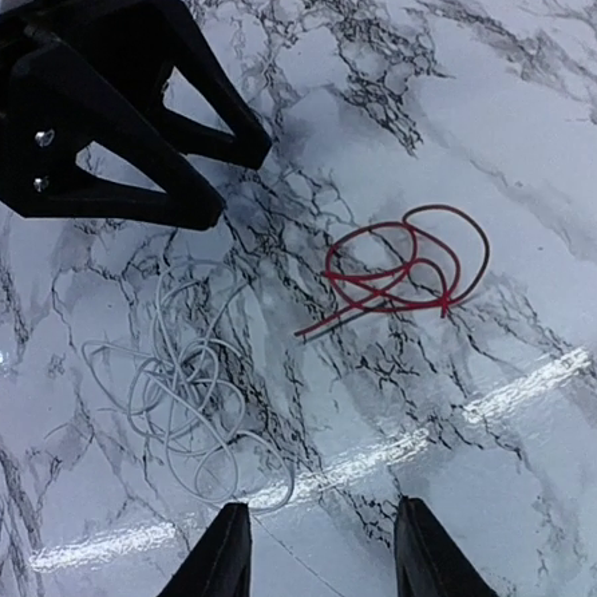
Q: Is the fingertip distance to the red coil shorter than 51 millimetres? Answer in JSON.
A: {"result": false}
